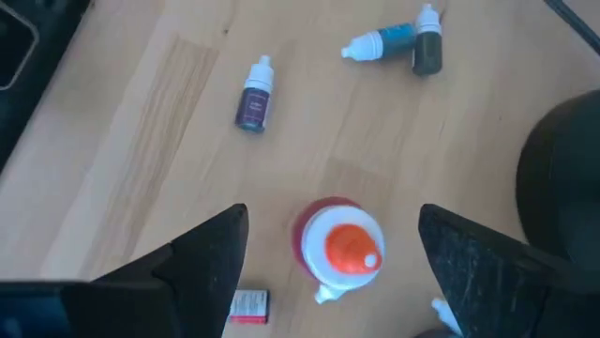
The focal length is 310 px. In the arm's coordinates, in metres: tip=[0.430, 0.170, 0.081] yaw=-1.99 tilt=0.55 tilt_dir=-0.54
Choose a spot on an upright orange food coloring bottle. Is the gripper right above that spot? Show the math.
Upright orange food coloring bottle: at (339, 246)
Going straight down, the gripper lands at: (329, 220)
Error right in the picture ≈ 0.001 m
Error up in the picture ≈ -0.009 m
Picture right, in the arm's axes = (cos(yaw), sin(yaw)) = (cos(-1.99), sin(-1.99)) = (-0.407, -0.913)
Picture up, in the arm's axes = (-sin(yaw), cos(yaw)) = (0.913, -0.407)
Move = error right × picture right + error up × picture up = 0.001 × (-0.407, -0.913) + (-0.009) × (0.913, -0.407) = (-0.009, 0.003) m
Target = tip + move = (0.430, 0.170) + (-0.009, 0.003) = (0.421, 0.173) m
Distance to move = √((-0.009)² + 0.003²) = 0.009 m
Lined up (within 0.02 m)? 0.009 < 0.02, so yes
